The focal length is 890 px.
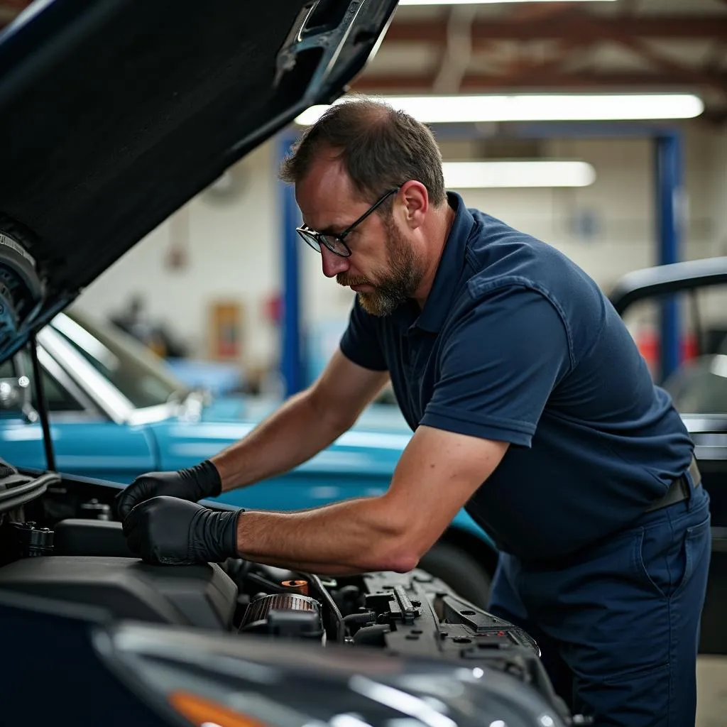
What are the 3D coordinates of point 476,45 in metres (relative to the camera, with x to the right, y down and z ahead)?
(1.34, -3.75, 10.50)

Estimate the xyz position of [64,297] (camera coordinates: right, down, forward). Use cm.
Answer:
(-66, -15, 196)

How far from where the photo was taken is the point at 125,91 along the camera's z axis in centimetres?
142

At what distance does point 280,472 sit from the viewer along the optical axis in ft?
7.22

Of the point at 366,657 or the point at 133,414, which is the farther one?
the point at 133,414

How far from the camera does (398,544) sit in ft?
4.78

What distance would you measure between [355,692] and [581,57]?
1242 cm

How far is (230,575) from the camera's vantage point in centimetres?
200

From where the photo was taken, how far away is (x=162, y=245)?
14508 millimetres

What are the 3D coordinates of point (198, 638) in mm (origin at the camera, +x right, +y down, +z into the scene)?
(-214, 357, 1154)

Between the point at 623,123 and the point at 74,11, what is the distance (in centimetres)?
530

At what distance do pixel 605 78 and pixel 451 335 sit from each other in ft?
38.4

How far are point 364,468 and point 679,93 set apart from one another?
3.68 meters

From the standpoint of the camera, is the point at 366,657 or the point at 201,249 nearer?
the point at 366,657

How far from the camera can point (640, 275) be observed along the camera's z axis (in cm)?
320

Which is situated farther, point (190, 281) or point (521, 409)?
point (190, 281)

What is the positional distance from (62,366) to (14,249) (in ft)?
5.33

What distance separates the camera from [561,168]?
457 inches

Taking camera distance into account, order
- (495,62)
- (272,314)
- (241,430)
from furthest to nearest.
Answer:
(272,314)
(495,62)
(241,430)

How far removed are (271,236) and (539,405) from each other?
13319 mm

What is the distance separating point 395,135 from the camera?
1663 mm

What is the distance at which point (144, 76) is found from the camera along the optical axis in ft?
4.64

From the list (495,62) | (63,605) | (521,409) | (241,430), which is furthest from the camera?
(495,62)
